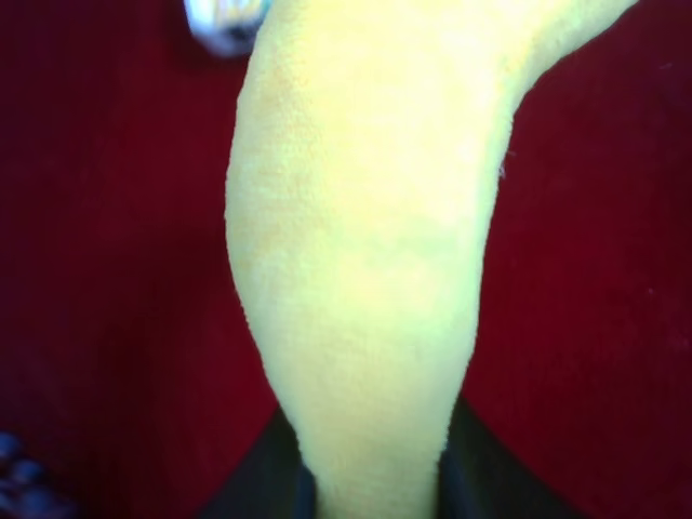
Depth comparison of the point at (x=652, y=111) and the point at (x=353, y=31): the farther is the point at (x=652, y=111).
As the crow flies, the point at (x=652, y=111) to the point at (x=198, y=330) is 23.8 centimetres.
The depth of the point at (x=198, y=330) is 32.4 centimetres.
Looking through the camera, the point at (x=63, y=503) is about 31.9 centimetres away.
A straight line from the point at (x=390, y=111) to the point at (x=203, y=503) would be 5.7 centimetres long.
